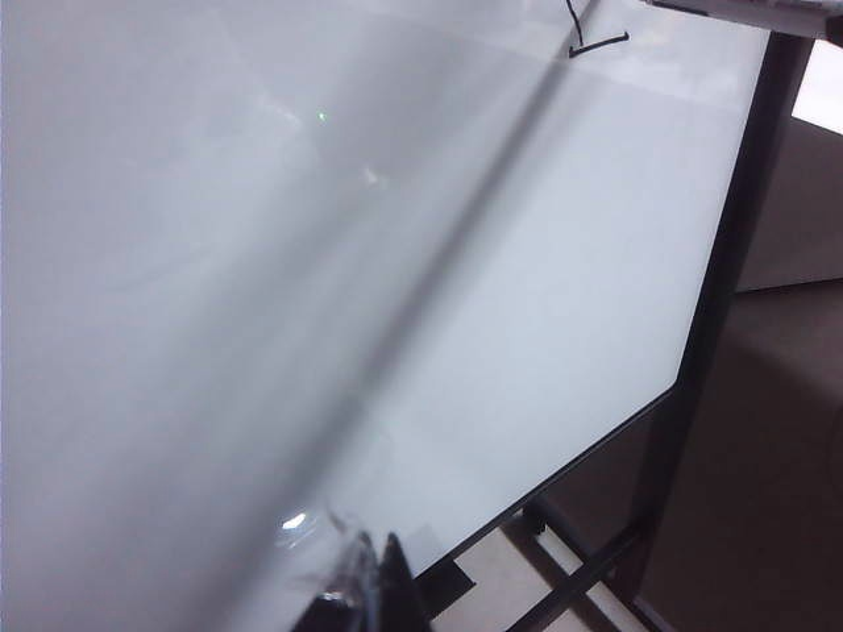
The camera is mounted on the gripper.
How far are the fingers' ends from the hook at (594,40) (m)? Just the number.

0.302

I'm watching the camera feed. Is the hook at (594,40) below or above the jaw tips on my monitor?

above

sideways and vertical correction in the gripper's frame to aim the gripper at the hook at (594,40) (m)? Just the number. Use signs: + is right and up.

(0.092, 0.054)

